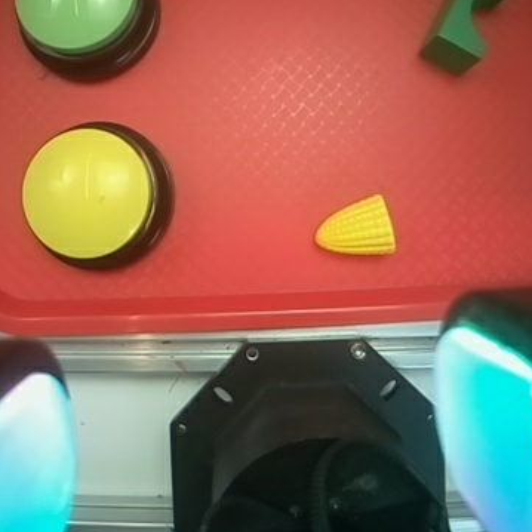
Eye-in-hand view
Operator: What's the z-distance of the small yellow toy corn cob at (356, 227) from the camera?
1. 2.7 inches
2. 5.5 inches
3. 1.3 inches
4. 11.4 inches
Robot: 4
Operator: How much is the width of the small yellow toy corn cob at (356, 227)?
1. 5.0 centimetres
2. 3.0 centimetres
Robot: 2
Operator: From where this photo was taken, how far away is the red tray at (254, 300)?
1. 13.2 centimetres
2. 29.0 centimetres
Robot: 2
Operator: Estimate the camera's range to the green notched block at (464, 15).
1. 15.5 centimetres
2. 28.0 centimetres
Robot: 2
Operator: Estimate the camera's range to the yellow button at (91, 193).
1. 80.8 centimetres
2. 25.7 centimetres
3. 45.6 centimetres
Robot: 2
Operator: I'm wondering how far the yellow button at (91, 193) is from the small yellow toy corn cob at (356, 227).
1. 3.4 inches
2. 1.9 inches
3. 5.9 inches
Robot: 3
